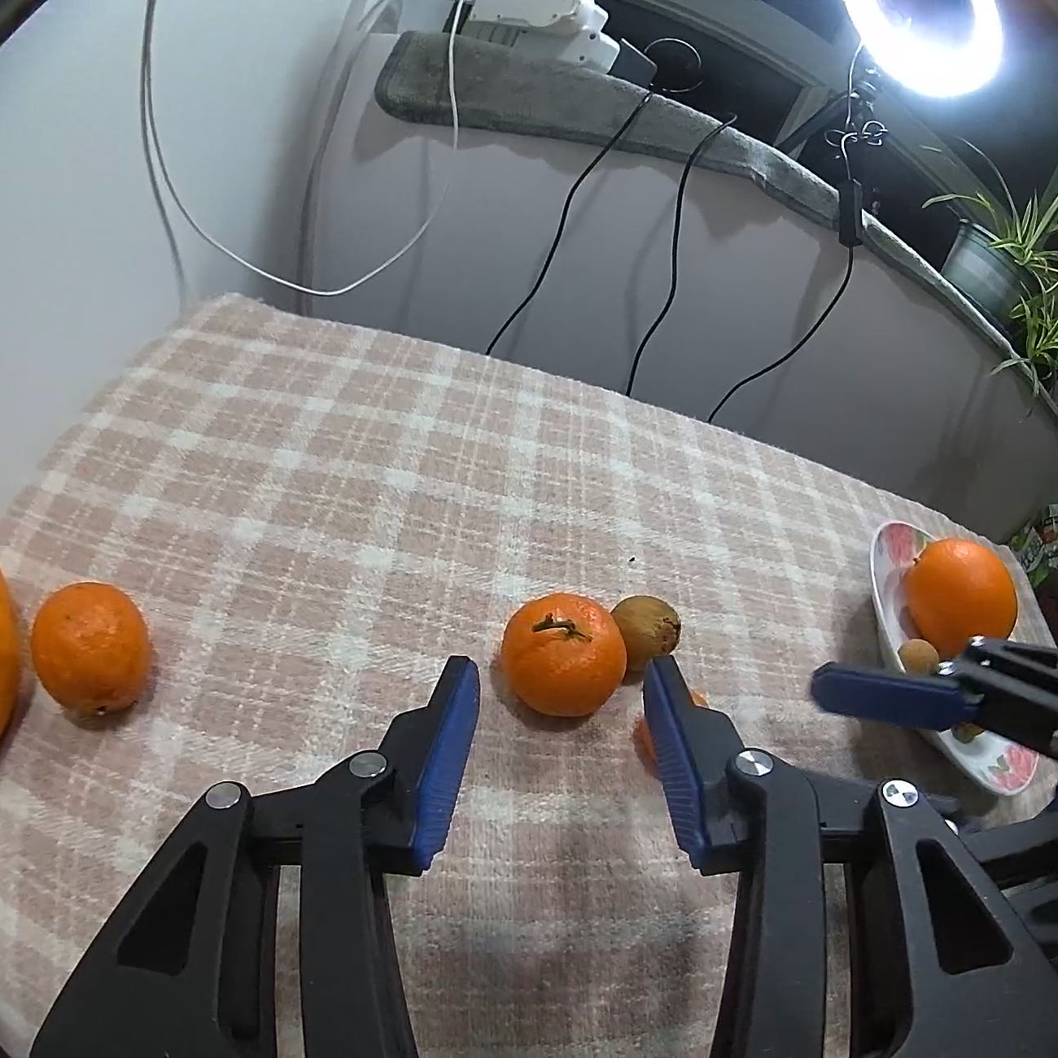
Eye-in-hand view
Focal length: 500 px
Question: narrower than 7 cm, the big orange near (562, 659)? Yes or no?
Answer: yes

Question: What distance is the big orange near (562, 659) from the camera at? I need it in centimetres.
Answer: 13.4

